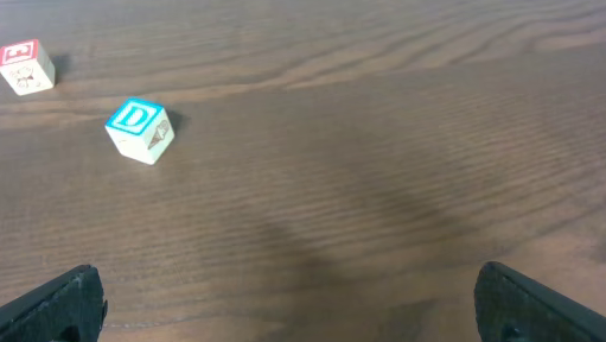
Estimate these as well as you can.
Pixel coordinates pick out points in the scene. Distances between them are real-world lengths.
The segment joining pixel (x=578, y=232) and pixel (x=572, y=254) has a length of 17 millimeters.
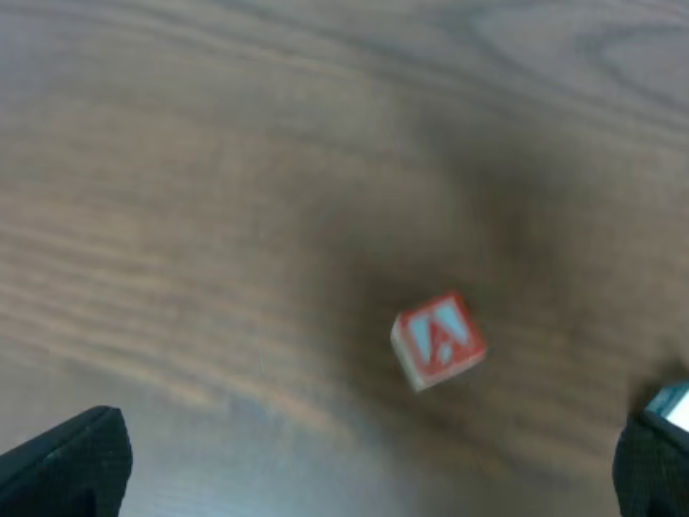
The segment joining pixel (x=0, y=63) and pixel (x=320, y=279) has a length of 227 millimeters.
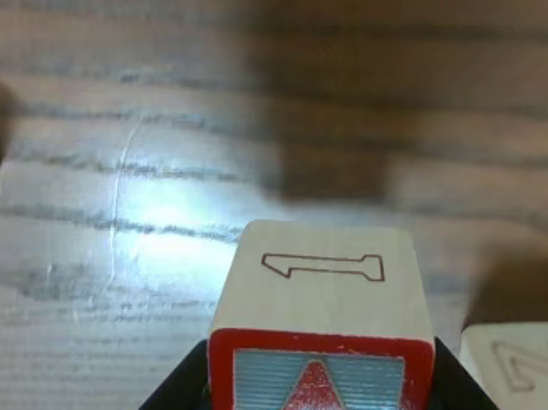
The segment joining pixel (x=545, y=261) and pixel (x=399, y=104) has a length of 54 millimeters.
